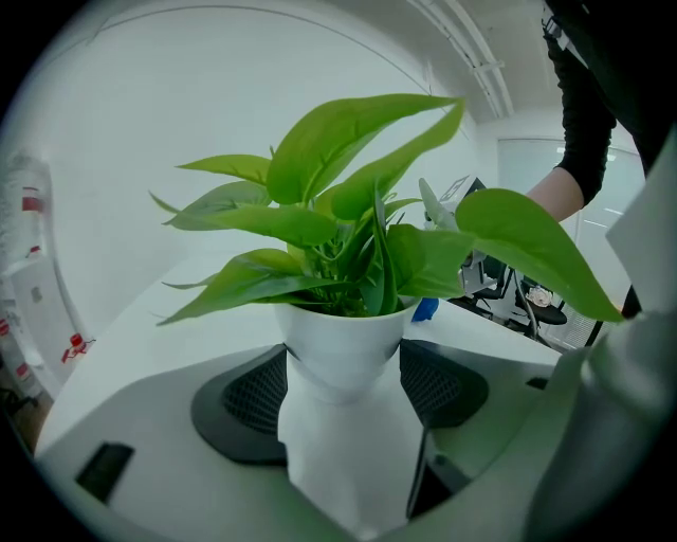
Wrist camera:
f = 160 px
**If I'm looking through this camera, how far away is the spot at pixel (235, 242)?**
About 0.581 meters.

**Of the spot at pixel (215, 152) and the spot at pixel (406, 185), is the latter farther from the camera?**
Yes.

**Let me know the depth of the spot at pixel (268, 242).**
About 0.646 meters.

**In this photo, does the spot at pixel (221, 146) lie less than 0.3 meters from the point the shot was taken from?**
No.

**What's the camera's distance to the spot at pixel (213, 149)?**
About 0.434 meters.

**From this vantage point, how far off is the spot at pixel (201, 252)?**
About 0.521 meters.

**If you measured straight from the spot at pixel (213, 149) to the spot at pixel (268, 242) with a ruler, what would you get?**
About 0.447 meters.

